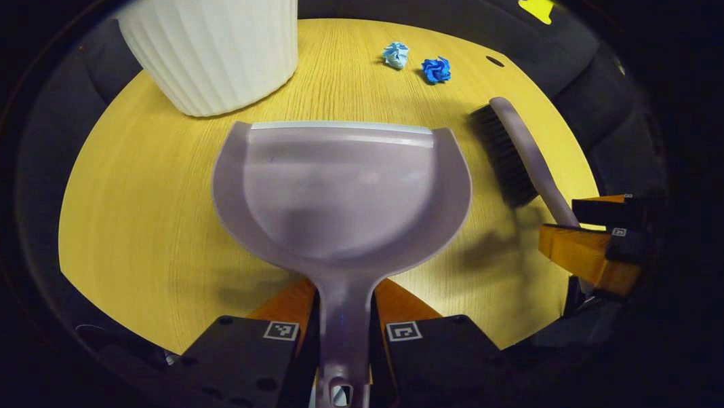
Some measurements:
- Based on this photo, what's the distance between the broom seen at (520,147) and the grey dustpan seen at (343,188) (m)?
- About 0.190m.
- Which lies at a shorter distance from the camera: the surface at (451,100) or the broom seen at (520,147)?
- That's the broom seen at (520,147).
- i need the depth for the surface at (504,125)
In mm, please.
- It's about 191mm away.
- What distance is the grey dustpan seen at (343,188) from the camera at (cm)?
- Depth: 16.7cm.
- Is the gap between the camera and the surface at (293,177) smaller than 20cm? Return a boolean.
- True
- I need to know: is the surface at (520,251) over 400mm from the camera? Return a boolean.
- False
